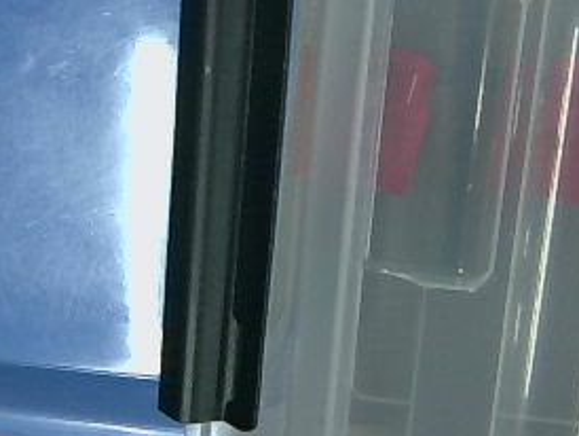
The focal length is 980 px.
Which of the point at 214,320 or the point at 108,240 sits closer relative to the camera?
the point at 214,320

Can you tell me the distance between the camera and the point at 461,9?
1.348ft

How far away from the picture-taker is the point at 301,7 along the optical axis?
24.3 centimetres

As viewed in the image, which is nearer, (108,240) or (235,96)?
(235,96)

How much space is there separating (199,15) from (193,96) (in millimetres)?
20

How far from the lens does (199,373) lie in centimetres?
26.4

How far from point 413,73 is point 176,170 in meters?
0.165

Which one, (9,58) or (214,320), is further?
(9,58)

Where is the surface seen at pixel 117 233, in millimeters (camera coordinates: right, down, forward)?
(-78, 7, 446)

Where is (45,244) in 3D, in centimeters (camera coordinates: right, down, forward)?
(-11.1, 1.2, 45.0)

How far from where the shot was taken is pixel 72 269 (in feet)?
1.483

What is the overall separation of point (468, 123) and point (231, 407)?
0.203 metres

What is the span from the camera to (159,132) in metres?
0.434

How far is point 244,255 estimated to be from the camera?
0.843 feet

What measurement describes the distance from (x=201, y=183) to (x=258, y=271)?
28 mm

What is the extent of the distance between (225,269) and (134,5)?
0.202 m

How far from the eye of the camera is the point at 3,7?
1.402ft

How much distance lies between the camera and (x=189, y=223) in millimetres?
256

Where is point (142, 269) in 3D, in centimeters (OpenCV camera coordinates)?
(-6.7, 2.3, 44.9)

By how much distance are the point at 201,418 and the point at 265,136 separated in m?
0.078

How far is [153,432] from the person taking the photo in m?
0.442
